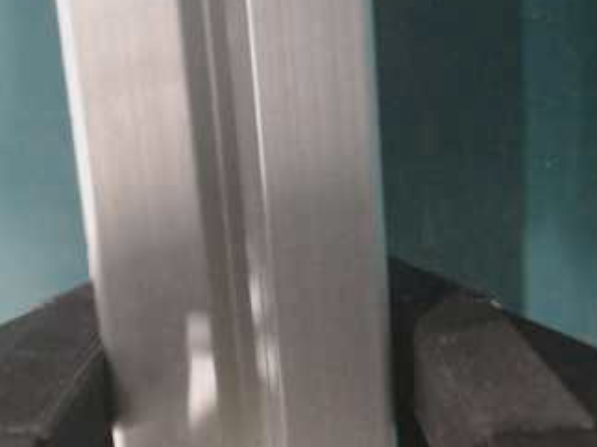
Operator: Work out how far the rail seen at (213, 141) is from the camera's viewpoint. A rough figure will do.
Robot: The rail seen at (213, 141) appears at a camera distance of 11 cm.
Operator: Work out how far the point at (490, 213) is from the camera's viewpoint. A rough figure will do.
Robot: The point at (490, 213) appears at a camera distance of 17 cm.
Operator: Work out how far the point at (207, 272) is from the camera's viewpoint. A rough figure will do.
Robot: The point at (207, 272) appears at a camera distance of 11 cm.
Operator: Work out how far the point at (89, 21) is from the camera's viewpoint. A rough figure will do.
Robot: The point at (89, 21) appears at a camera distance of 11 cm.
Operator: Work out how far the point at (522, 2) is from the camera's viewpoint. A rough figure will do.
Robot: The point at (522, 2) appears at a camera distance of 16 cm.
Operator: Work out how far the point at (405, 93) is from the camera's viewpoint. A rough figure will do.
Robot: The point at (405, 93) appears at a camera distance of 17 cm.
